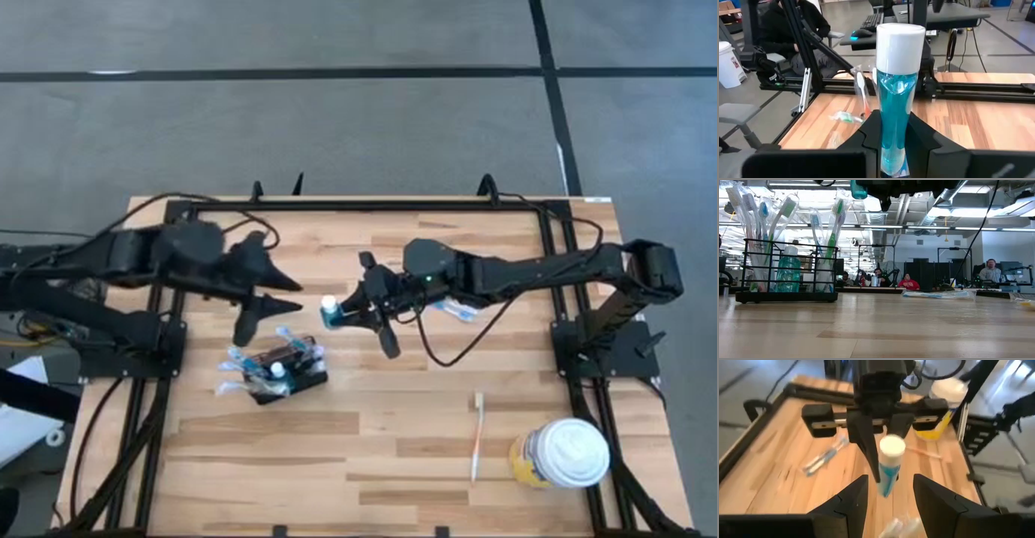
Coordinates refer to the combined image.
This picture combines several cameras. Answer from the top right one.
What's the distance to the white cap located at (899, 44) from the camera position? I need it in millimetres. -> around 66 millimetres
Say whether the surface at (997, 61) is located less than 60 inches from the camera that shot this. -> no
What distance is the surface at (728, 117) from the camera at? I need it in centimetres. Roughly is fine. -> around 63 centimetres
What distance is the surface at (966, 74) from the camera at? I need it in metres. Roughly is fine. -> around 0.62 metres
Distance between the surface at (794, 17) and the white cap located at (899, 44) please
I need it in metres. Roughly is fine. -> around 0.50 metres
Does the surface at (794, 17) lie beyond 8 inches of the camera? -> yes
